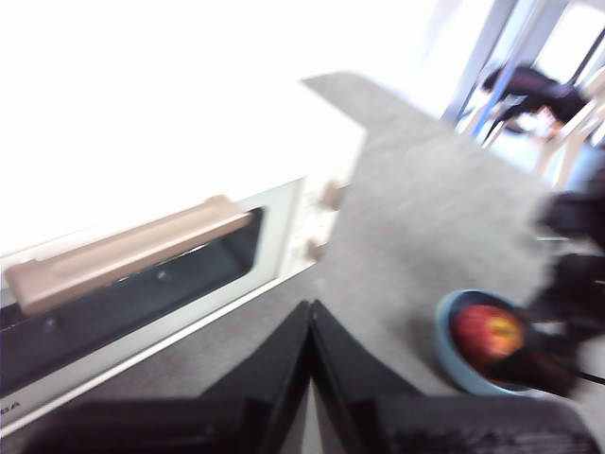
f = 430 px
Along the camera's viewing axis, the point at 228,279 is 15 in out.
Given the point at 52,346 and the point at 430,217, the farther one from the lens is the point at 430,217.
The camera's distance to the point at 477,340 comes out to 17 in.
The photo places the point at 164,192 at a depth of 10 in.
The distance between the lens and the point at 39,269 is 9 in.
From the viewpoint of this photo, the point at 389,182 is 27 in away.
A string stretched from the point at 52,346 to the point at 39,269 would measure 4 in.
